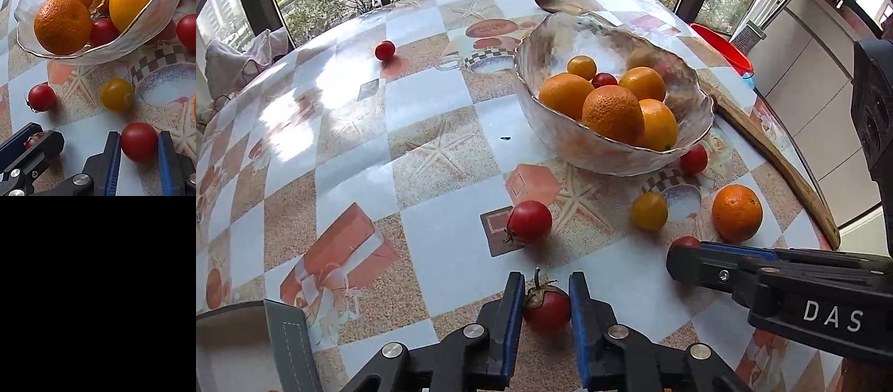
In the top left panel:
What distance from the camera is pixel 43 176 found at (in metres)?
0.182

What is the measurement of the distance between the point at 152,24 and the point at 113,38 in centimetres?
3.7

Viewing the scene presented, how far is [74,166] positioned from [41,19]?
11.0cm

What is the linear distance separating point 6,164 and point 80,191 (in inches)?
4.01

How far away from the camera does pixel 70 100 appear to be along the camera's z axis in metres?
0.173

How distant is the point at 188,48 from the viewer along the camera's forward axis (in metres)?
0.124

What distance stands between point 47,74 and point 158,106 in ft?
0.352

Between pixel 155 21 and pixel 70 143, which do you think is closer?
pixel 155 21

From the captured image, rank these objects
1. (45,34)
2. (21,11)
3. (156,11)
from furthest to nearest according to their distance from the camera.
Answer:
1. (21,11)
2. (45,34)
3. (156,11)

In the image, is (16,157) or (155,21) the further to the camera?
(16,157)

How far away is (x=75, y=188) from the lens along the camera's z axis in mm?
77

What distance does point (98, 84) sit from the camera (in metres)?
0.159

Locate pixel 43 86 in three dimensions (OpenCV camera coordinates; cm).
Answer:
(-4.4, -0.8, 17.1)

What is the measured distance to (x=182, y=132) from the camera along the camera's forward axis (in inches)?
4.75

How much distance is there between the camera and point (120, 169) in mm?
141

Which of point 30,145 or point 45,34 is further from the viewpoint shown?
point 30,145

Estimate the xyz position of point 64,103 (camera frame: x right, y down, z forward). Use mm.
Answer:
(-28, 5, 176)

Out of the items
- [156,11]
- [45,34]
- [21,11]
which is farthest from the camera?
[21,11]

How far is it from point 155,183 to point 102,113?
0.062m

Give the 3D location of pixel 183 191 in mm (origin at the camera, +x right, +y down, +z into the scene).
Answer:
(31, 36, 70)

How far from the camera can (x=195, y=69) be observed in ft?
0.394

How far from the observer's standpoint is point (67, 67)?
0.589ft

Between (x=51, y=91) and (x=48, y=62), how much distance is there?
34mm
